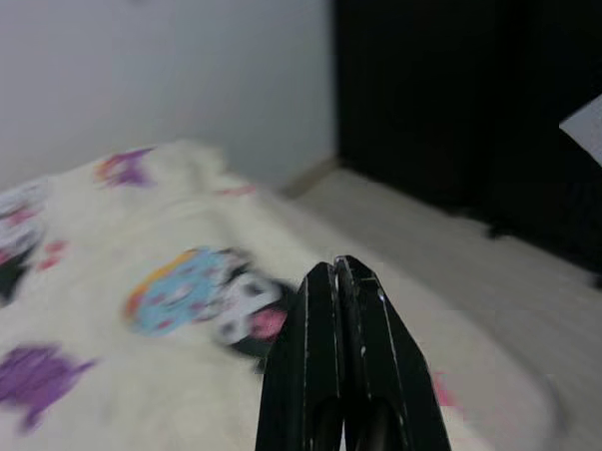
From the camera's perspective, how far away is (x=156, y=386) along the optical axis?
0.406 meters

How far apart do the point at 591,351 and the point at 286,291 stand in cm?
74.0

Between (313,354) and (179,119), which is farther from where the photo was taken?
(179,119)

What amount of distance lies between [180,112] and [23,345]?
56.2cm

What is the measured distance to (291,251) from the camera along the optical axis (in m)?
0.533

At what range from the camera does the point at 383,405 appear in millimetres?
65

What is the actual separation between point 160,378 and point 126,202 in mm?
323

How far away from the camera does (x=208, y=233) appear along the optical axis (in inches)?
22.18

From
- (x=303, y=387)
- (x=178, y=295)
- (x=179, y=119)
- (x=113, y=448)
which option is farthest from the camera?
(x=179, y=119)

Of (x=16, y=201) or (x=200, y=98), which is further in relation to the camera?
(x=200, y=98)

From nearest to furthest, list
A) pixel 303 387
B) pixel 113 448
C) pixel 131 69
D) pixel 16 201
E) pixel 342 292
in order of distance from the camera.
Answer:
pixel 303 387 < pixel 342 292 < pixel 113 448 < pixel 16 201 < pixel 131 69

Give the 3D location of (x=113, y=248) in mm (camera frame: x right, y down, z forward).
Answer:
(-262, 33, 575)

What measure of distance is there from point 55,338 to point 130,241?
0.518 ft

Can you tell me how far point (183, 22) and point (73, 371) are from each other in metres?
0.674

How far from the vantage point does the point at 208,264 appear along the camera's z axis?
51.6 cm

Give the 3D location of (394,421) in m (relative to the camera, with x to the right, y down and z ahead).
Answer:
(0.015, 0.031, 0.063)

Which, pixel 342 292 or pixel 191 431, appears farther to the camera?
pixel 191 431

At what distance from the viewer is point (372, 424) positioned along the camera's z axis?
0.213 feet

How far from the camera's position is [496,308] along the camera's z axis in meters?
0.913

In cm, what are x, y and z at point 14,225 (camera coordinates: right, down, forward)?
(-43.6, 0.1, 62.6)

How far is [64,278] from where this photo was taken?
54.2 cm

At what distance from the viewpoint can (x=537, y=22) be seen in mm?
823

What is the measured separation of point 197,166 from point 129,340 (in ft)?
1.086
